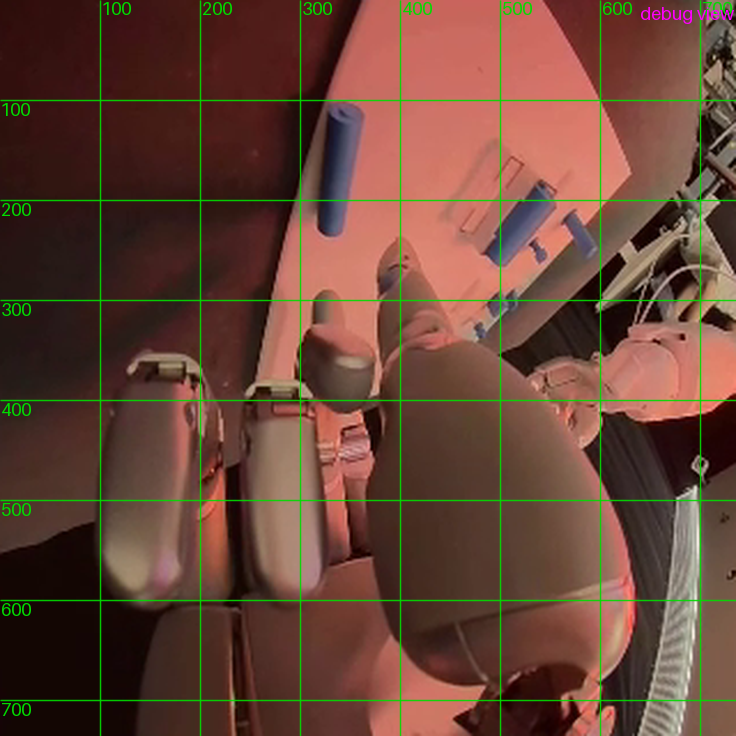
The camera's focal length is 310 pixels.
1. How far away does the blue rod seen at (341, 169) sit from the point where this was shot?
113mm
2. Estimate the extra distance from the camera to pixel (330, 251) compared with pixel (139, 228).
67mm
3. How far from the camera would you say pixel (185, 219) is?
115mm
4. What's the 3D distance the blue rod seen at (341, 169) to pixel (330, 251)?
61mm
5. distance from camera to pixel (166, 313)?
145mm
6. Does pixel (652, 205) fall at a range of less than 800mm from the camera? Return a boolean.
True
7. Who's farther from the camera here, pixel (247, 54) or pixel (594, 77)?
Pixel (594, 77)
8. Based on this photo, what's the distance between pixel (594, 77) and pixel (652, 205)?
513mm
